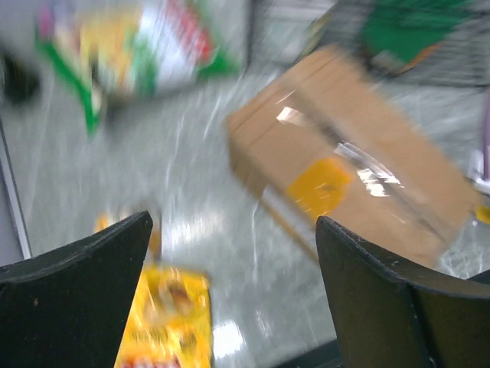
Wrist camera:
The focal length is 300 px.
the green packet at pixel x=123, y=54 offset from gripper (L/R): 0.166 m left
the box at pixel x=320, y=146 offset from gripper (L/R): 0.084 m right
the green packet at pixel x=123, y=54 camera depth: 0.415 m
